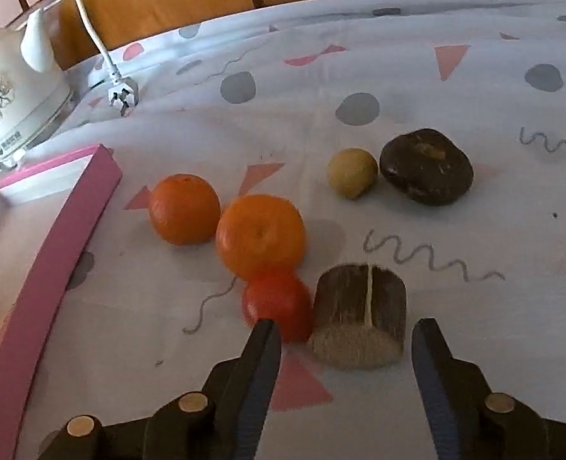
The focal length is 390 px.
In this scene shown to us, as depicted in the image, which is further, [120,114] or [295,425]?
[120,114]

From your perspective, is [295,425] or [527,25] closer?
[295,425]

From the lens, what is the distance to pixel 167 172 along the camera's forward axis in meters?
0.265

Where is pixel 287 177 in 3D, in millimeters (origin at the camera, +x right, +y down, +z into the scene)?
(2, -31, 228)

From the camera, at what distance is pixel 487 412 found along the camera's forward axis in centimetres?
6.6

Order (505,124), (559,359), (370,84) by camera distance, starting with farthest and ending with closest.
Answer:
(370,84) → (505,124) → (559,359)

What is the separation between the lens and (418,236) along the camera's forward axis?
174 millimetres

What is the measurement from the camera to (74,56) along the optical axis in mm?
499

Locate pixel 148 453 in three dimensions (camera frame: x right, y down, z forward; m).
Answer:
(-0.027, 0.042, 0.062)

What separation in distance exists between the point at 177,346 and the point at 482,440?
14.0 centimetres

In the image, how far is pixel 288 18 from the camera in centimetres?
37.6

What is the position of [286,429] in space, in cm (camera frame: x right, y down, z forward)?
(-0.1, 7.5, 13.3)

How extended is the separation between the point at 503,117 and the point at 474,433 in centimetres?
20.8

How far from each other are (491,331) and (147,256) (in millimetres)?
180

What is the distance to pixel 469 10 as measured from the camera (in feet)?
0.993

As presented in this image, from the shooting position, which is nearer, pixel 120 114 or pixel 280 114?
pixel 280 114

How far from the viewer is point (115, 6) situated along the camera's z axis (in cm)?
42.4

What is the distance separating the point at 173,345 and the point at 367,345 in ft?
0.308

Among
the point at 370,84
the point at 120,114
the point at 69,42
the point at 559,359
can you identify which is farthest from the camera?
the point at 69,42

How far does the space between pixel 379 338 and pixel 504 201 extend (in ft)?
0.347

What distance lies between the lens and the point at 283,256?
166 mm

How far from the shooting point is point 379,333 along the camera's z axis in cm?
12.0

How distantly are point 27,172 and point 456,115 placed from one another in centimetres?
35.8
